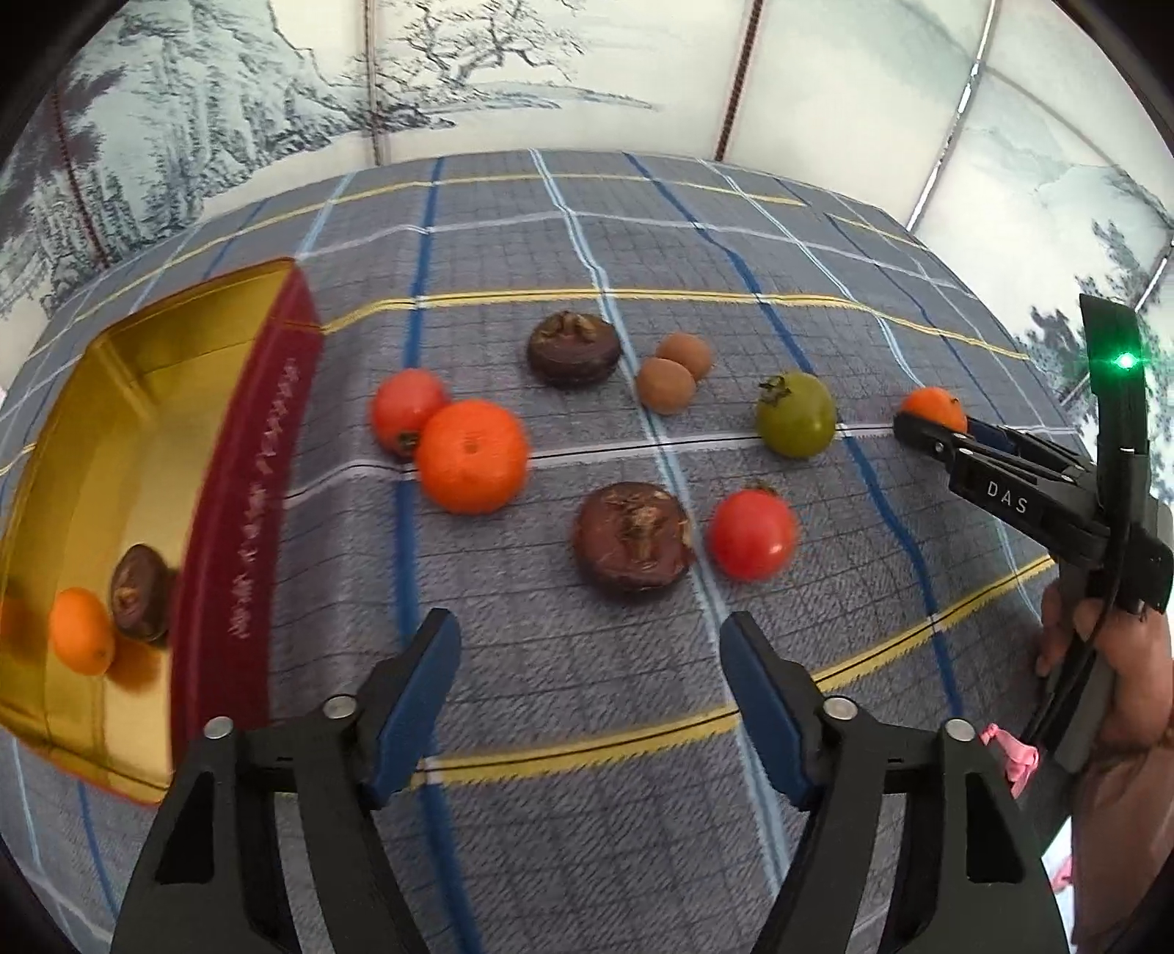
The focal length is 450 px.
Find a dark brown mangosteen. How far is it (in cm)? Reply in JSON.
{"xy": [633, 538], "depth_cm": 13.8}
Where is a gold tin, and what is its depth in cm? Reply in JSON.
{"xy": [246, 470], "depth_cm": 12.3}
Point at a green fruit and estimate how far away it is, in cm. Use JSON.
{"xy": [797, 415], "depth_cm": 16.8}
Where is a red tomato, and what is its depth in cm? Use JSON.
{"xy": [753, 534], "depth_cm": 13.9}
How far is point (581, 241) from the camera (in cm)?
27.1
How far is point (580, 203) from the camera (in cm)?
30.9
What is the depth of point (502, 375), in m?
0.197
